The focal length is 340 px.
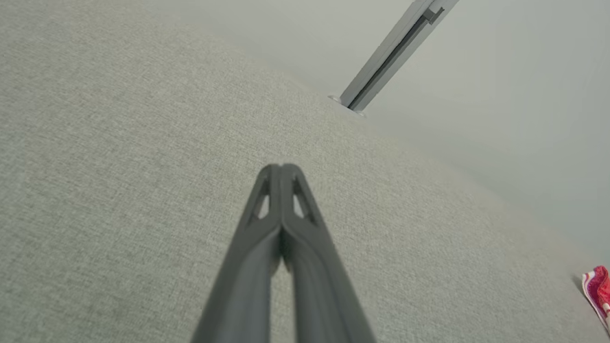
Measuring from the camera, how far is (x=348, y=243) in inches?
10.40

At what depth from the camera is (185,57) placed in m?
0.333

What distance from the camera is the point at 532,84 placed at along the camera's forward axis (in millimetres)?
695

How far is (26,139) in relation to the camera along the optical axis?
0.188 meters

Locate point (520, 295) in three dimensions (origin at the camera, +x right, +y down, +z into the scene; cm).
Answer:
(21.3, 12.2, 34.3)

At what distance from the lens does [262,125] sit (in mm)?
311

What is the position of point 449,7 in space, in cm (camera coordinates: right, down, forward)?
(27.2, -31.1, 62.3)

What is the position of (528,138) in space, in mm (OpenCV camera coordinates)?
(507, -76, 773)

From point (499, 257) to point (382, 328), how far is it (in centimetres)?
21.1

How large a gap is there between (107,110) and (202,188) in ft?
0.299

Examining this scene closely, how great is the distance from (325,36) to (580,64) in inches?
19.95

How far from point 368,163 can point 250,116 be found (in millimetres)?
138

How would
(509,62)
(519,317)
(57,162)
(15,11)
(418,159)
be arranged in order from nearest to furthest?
(57,162) < (15,11) < (519,317) < (418,159) < (509,62)

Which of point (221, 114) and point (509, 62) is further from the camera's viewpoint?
point (509, 62)

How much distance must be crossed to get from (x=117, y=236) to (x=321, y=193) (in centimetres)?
15.9

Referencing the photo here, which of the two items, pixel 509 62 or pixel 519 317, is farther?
pixel 509 62

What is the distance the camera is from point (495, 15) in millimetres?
622

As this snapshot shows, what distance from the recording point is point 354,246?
26.6 cm

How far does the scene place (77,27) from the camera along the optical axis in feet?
0.916

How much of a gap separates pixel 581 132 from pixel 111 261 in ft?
3.030

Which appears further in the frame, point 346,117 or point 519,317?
point 346,117

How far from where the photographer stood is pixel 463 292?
299 mm

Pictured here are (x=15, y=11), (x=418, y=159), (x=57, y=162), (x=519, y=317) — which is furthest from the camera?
(x=418, y=159)
